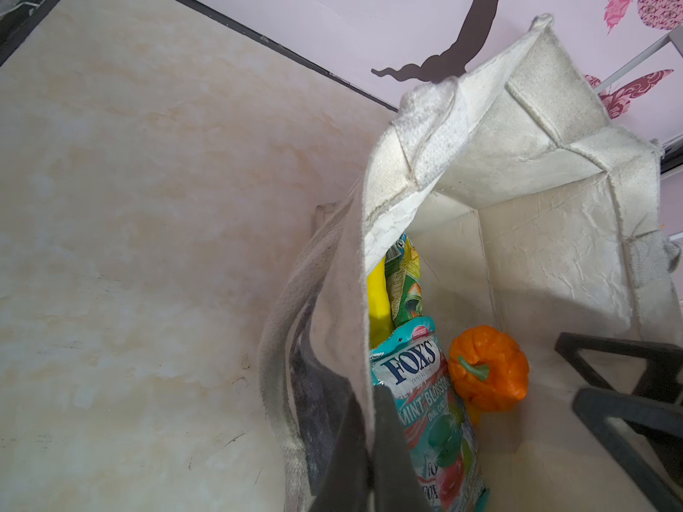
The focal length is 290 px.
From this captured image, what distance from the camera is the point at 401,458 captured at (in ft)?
0.20

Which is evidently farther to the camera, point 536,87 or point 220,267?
point 220,267

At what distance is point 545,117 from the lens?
17.1 centimetres

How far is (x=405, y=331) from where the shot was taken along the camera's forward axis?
0.876 ft

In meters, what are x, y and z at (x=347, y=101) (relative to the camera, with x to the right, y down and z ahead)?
(0.013, -0.260, 0.508)

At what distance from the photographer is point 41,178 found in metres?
0.30

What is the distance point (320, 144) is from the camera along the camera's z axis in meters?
0.45

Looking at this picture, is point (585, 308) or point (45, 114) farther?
point (45, 114)

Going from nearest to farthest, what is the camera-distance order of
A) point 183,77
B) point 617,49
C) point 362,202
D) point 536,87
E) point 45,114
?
point 362,202 < point 536,87 < point 45,114 < point 183,77 < point 617,49

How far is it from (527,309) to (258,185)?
1.124 feet

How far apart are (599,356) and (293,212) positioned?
0.35 metres

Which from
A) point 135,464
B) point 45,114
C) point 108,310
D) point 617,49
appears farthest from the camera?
point 617,49

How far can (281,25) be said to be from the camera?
0.48 metres

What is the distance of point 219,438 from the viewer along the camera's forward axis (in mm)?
281

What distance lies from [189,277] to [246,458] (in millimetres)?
173

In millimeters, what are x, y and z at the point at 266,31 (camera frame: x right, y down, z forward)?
(-127, -361, 492)

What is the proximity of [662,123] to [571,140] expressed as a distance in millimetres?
733

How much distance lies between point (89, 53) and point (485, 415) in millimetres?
578

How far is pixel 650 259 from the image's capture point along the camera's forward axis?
0.20 meters

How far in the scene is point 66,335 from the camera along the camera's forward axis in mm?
266

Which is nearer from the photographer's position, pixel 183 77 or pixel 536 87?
pixel 536 87

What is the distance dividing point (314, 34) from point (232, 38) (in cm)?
13.6

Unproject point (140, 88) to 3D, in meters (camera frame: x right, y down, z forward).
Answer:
(-0.243, -0.191, 0.365)
